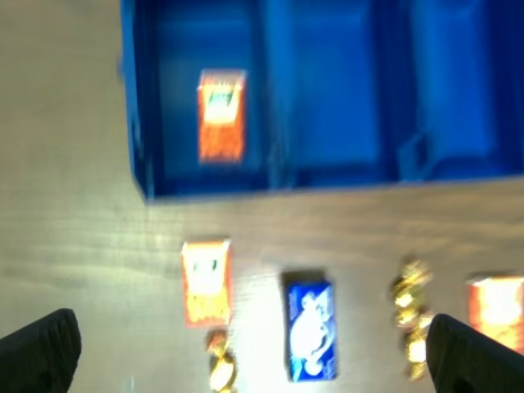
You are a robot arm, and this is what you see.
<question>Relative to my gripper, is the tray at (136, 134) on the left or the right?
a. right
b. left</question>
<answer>b</answer>
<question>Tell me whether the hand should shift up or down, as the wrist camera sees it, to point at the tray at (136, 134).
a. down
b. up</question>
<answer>b</answer>
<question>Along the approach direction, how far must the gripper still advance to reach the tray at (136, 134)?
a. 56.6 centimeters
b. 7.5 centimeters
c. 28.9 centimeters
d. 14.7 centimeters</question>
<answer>d</answer>
